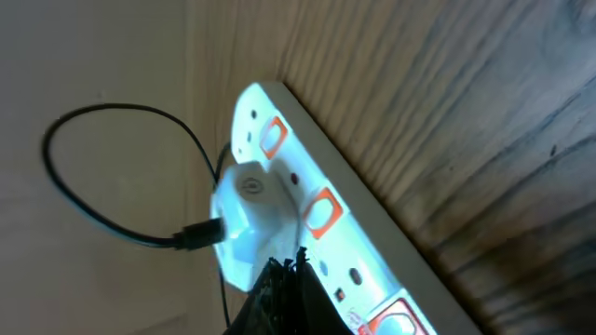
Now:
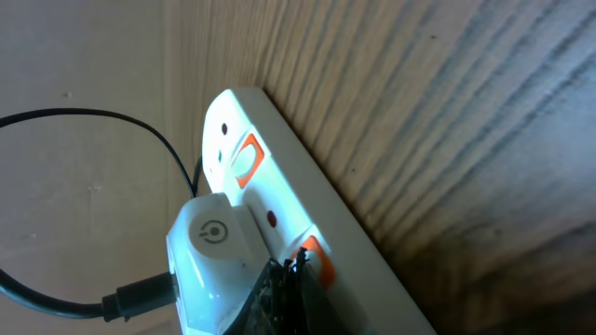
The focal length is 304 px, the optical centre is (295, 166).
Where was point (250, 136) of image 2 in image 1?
[276, 118]
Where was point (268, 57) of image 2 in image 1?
[288, 57]
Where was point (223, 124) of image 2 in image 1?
[253, 110]
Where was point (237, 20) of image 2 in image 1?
[261, 26]
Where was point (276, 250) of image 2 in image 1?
[297, 201]
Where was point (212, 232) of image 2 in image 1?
[251, 186]
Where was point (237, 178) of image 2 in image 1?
[265, 151]
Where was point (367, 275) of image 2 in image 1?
[365, 213]
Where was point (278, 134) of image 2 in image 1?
[298, 117]
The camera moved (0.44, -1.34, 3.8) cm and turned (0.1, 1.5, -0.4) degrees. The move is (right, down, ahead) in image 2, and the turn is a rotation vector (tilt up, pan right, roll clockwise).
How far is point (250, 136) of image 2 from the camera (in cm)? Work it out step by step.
Match in image 1: (276, 118)
Lens distortion: small
Without the rotation = (276, 118) rotated by (-0.1, -1.5, 0.4) degrees = (268, 118)
Disparity in x = 268 − 250 = 18 px
Pixels from centre = 268 − 295 = -27 px
Depth = (focal length × move right − pixels from centre × move ahead) ÷ disparity = (304 × 0.44 − (-27) × 3.8) ÷ 18 = (133.76 − (-102.6)) ÷ 18 = 236.36 ÷ 18 = 13.1 cm
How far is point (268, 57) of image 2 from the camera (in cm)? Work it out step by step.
Match in image 1: (288, 57)
Lens distortion: small
Without the rotation = (288, 57) rotated by (-0.1, -1.5, 0.4) degrees = (281, 57)
Disparity in x = 281 − 268 = 13 px
Pixels from centre = 281 − 295 = -14 px
Depth = (focal length × move right − pixels from centre × move ahead) ÷ disparity = (304 × 0.44 − (-14) × 3.8) ÷ 13 = (133.76 − (-53.2)) ÷ 13 = 186.96 ÷ 13 = 14.4 cm
